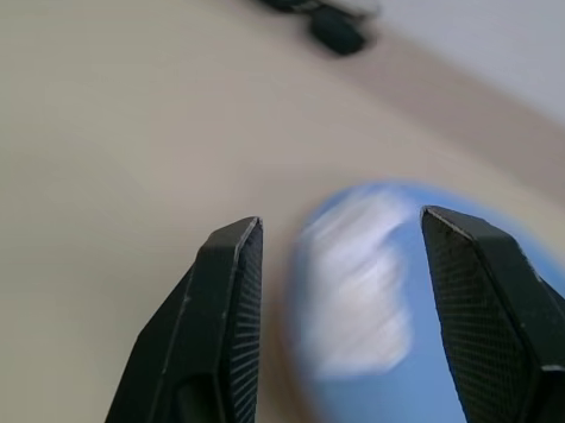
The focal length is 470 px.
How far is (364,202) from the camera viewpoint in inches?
10.00

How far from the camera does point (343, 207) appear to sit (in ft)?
0.820

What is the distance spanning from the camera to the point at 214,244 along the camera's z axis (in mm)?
81

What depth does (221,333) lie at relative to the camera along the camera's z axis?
0.064 m

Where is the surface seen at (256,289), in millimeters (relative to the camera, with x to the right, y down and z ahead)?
(-5, 14, 86)

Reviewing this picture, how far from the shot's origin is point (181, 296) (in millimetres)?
70

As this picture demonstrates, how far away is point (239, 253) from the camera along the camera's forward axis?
0.079 m

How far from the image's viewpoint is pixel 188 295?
7.0 cm

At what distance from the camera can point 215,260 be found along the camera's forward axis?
0.076 meters

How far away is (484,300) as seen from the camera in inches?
2.72
